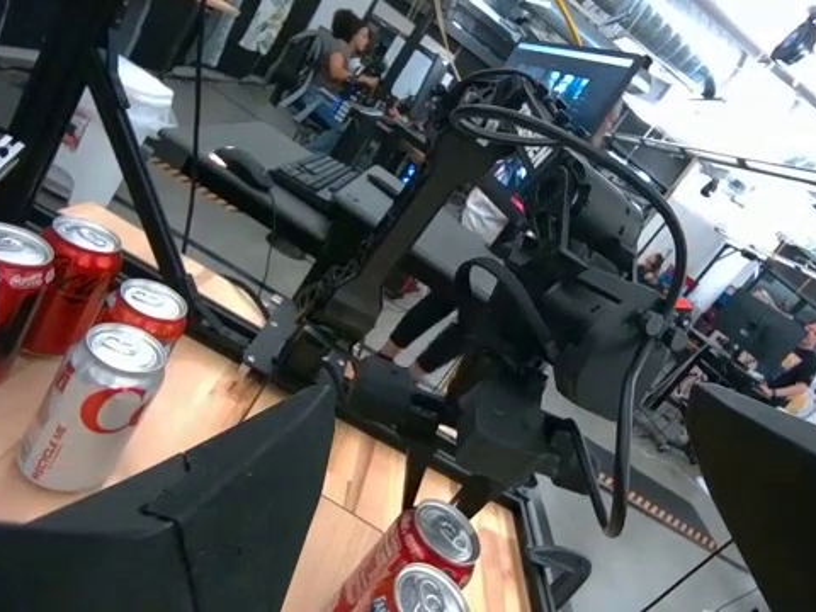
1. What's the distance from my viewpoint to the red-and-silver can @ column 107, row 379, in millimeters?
~378 millimeters
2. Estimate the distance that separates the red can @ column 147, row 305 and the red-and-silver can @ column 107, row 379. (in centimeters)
~9.7 centimeters
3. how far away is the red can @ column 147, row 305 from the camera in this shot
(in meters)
~0.458 meters
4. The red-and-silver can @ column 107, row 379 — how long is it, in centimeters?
~13.1 centimeters
